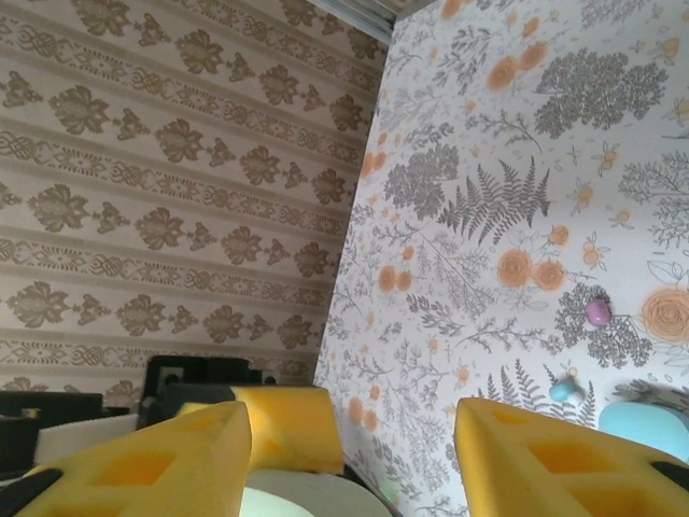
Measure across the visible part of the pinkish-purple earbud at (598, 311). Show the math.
True size ~ 2.3 cm
Opposite edges: (598, 298), (598, 326)
Size in the image = 326 - 298 = 28 px
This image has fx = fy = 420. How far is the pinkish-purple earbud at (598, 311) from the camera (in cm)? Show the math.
Depth = focal length * true size / size in the image = 420 * 2.3 / 28 = 34.5 cm
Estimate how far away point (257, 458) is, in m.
0.118
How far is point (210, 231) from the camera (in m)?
0.702
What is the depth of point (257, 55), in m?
0.699
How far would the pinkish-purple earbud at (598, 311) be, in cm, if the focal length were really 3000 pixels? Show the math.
Depth = focal length * true size / size in the image = 3000 * 2.3 / 28 = 246.4 cm
